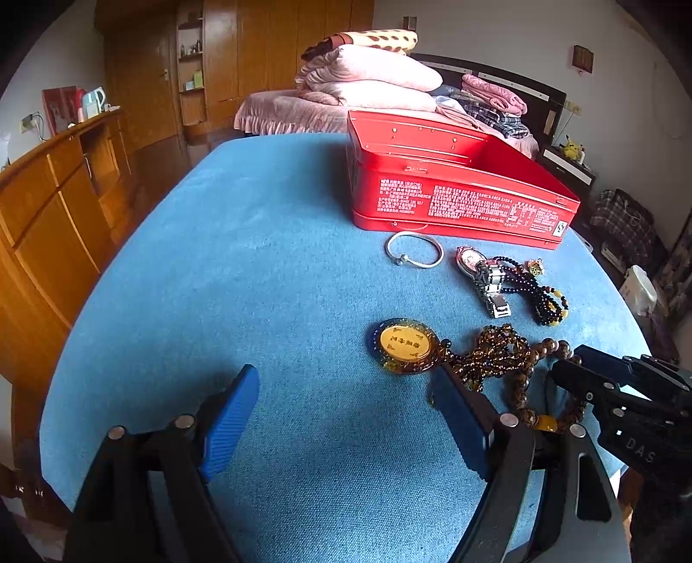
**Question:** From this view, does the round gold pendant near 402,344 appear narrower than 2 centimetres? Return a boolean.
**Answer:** False

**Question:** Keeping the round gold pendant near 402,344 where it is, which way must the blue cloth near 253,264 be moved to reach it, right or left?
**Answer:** Right

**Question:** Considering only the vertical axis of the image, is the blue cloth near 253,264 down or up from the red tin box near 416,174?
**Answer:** Down

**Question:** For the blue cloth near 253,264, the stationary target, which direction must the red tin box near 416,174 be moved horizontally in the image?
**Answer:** Left

